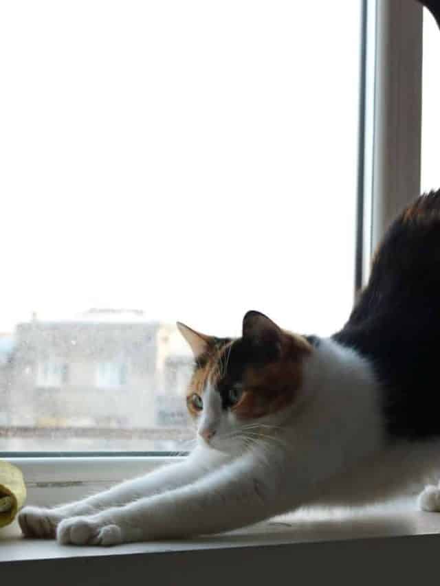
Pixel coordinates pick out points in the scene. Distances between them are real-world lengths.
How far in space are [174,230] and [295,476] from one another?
513 mm

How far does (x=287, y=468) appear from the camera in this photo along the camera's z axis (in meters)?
0.95

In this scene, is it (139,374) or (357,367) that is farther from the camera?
(139,374)

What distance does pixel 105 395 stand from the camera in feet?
4.12

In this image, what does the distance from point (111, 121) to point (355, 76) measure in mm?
477

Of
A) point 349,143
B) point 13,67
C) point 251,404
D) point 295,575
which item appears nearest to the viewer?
point 295,575

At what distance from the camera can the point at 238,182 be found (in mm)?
1379

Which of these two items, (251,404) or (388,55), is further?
(388,55)

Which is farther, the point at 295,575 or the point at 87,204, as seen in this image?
the point at 87,204

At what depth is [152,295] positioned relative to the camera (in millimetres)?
1300

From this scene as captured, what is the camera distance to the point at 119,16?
4.27 ft

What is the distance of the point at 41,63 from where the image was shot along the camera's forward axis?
125 centimetres

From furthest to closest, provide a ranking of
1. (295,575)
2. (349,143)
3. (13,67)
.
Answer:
(349,143) → (13,67) → (295,575)

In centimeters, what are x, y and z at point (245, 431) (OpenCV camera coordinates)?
(3, 18, 102)

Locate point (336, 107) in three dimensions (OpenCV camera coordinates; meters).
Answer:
(0.21, -0.34, 1.48)

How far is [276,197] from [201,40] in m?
0.29

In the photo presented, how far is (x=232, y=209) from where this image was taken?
137cm

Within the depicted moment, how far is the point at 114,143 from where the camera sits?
129 cm

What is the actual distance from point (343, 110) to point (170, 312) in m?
0.50

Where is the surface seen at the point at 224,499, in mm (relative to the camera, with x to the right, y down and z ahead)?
(5, 231, 908)

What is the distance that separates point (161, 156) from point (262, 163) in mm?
185

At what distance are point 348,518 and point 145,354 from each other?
0.40m

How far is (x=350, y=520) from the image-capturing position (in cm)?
107
